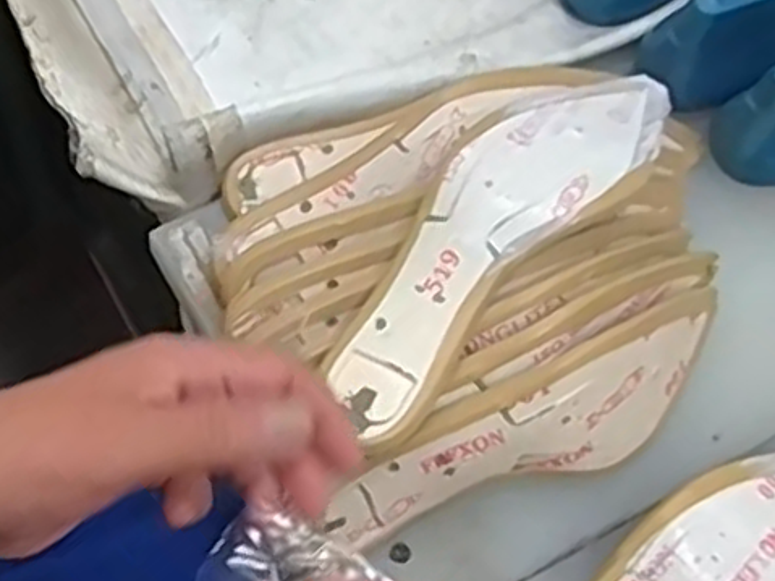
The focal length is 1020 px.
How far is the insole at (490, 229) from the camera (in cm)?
45.9
